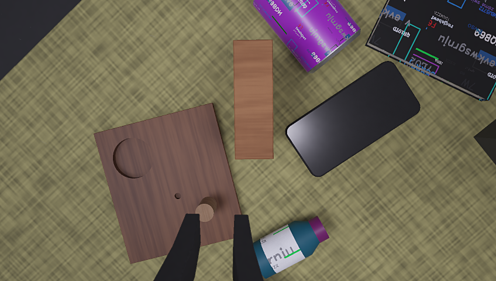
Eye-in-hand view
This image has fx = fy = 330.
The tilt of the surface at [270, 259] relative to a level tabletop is 8 deg.
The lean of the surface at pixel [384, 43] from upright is 90 deg.
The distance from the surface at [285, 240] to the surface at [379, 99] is 21 cm.
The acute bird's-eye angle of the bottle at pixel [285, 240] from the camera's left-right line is 29 deg.
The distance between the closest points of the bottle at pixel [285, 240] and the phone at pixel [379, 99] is 5 cm.
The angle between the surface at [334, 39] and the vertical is 86 deg.
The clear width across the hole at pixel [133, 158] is 5 cm.
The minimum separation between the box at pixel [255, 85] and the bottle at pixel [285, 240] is 10 cm.
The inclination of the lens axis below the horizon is 86 deg.
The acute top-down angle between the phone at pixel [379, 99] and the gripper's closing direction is 35 deg.
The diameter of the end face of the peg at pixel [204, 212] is 2 cm.
